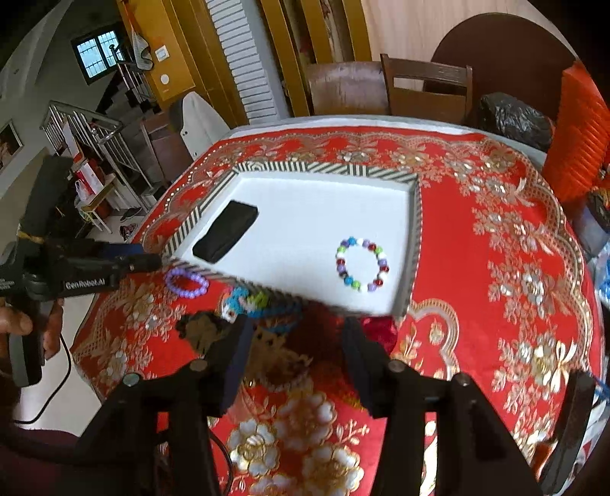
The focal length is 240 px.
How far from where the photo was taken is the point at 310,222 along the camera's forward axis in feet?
1.057

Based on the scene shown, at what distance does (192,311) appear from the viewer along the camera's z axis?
278 millimetres

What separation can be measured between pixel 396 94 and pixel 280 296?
910 millimetres

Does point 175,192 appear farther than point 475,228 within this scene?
Yes

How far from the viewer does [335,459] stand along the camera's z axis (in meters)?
0.149

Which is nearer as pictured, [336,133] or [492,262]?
[492,262]

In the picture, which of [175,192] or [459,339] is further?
[175,192]

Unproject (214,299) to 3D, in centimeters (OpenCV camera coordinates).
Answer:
(-10.3, 4.8, 28.3)

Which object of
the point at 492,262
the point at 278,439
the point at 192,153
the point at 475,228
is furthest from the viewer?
the point at 192,153

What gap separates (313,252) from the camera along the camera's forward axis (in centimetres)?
29.1

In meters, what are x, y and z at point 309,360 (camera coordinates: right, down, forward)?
(0.013, 0.091, 0.200)

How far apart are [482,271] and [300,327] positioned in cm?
23.0

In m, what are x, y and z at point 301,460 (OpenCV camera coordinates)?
(0.006, 0.180, 0.154)

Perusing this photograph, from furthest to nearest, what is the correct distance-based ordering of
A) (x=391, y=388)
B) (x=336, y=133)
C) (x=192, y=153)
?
(x=192, y=153) → (x=336, y=133) → (x=391, y=388)

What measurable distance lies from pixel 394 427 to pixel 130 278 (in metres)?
0.447

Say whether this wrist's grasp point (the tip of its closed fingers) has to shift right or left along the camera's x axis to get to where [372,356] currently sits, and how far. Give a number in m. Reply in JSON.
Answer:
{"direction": "right", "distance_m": 0.029}

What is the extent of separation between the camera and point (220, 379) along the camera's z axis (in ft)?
0.227

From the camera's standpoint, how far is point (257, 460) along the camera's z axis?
15.9 cm

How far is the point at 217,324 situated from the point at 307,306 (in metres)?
0.094

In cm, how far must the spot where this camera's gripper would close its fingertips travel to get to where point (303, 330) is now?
10.3

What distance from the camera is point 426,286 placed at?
23.0cm

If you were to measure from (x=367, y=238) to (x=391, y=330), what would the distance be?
0.448ft

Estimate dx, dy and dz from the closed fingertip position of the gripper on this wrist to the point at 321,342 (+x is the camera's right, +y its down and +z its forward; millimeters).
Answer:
(25, 42, 89)

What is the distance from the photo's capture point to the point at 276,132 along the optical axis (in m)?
0.568

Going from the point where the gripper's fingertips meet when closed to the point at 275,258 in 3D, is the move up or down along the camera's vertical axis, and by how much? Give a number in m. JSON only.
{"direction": "up", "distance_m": 0.041}

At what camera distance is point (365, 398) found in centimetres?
6.7

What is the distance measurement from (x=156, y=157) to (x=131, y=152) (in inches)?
46.89
